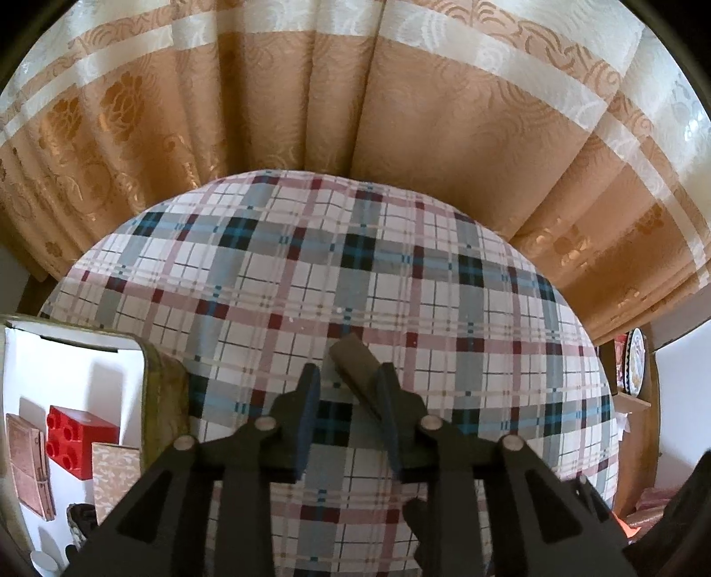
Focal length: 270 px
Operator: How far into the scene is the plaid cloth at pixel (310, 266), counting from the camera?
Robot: Somewhere near 168 mm.
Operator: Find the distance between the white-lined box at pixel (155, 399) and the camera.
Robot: Somewhere near 88 mm.
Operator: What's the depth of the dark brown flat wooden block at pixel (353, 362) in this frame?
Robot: 140 mm, roughly.
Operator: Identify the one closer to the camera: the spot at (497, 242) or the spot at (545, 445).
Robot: The spot at (545, 445), by the look of it.
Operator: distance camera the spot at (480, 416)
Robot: It's 146 mm away.
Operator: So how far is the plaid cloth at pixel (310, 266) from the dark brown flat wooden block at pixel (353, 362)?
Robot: They're about 66 mm apart.
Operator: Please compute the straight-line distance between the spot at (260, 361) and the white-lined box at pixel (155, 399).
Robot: About 65 mm.
